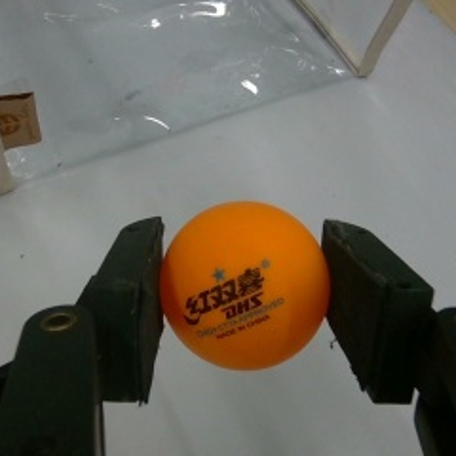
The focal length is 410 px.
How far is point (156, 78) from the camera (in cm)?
25.7
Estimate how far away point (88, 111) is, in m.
0.238
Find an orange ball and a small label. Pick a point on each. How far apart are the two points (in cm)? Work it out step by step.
Orange ball: at (244, 280), depth ≈ 7.0 cm
Small label: at (14, 107), depth ≈ 16.9 cm
Offset across the image ≈ 10.4 cm
Depth offset = 16.9 - 7.0 = 9.9 cm
Total distance = √(offset across the image² + depth offset²) = √(10.4² + 9.9²) = 14.4 cm
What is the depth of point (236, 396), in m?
0.180
